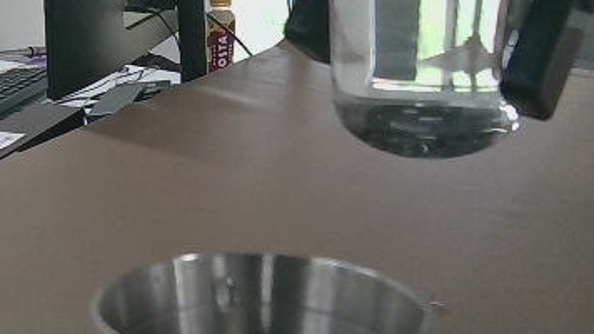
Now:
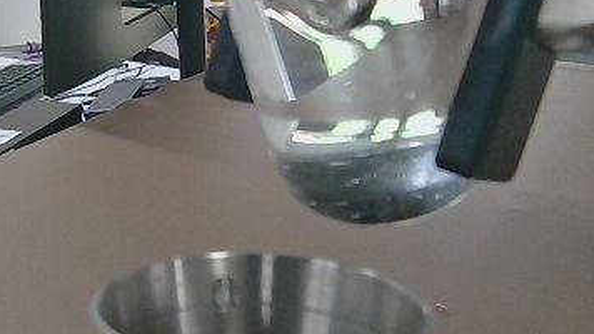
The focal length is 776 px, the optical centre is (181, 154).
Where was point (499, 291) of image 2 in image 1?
[494, 290]
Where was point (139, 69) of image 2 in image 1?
[140, 72]
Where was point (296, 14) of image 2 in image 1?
moved
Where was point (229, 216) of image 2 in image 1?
[230, 217]
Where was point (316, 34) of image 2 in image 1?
moved
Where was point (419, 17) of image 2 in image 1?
moved
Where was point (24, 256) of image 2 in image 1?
[30, 255]
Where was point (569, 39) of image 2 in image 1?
moved
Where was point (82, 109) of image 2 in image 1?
[84, 112]
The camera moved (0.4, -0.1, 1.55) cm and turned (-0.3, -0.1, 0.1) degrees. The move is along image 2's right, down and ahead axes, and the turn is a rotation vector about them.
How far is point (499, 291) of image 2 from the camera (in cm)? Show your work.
Same point in image 1: (494, 290)
Lens distortion: small
Without the rotation = (494, 290) rotated by (0.3, 0.1, -0.1) degrees = (496, 285)
Shift in y = 285 − 291 = -6 px, too small to triangulate
Depth by eye ≈ 55.3 cm
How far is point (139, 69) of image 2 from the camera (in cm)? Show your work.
Same point in image 1: (140, 72)
Lens distortion: small
Without the rotation = (140, 72) rotated by (0.3, 0.1, -0.1) degrees = (141, 68)
Shift in x = 141 − 139 = 2 px, too small to triangulate
Depth by eye ≈ 146.7 cm
